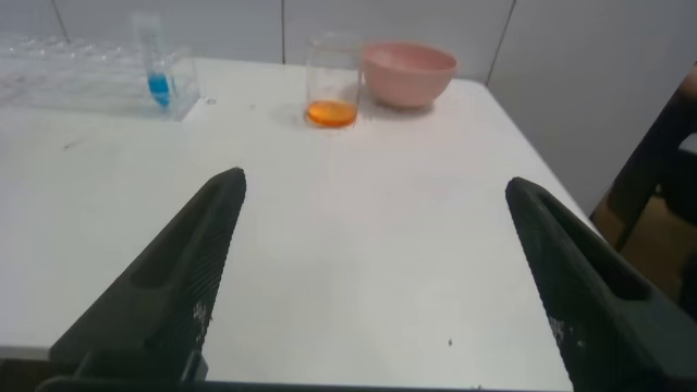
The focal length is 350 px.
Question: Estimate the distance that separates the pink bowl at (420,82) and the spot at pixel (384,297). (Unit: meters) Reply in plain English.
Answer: Best guess: 0.327 meters.

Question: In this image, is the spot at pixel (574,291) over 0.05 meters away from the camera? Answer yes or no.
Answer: Yes

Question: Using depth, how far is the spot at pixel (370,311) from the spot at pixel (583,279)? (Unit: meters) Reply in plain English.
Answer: Roughly 0.204 meters.

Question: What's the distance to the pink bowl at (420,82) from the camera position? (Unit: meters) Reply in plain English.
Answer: Around 0.488 meters.

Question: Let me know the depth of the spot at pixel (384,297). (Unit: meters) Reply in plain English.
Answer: Somewhere near 0.279 meters.

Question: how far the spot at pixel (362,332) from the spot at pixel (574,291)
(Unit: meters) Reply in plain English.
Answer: approx 0.192 meters

